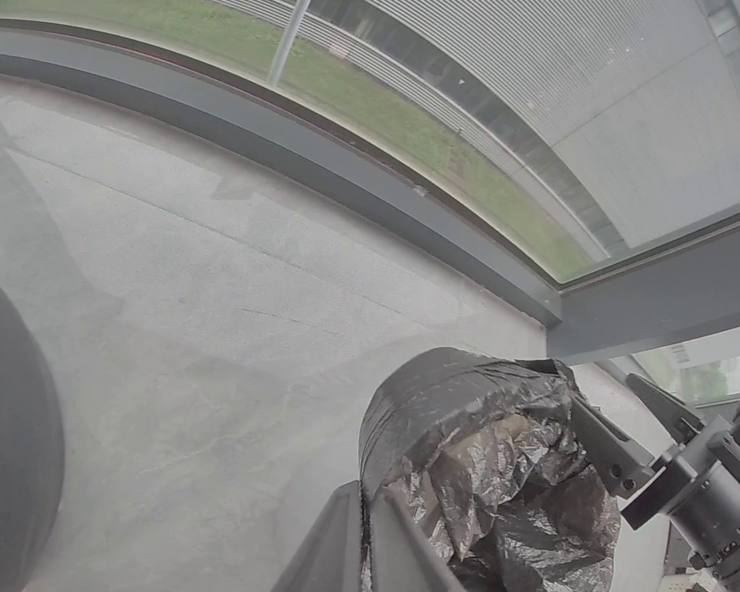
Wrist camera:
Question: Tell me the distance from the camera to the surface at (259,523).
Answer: around 9.7 inches

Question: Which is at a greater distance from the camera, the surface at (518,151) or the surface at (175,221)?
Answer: the surface at (518,151)

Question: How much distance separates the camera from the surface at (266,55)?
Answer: around 13.3 inches

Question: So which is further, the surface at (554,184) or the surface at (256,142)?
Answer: the surface at (554,184)

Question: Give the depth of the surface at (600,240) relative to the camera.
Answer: around 19.2 inches

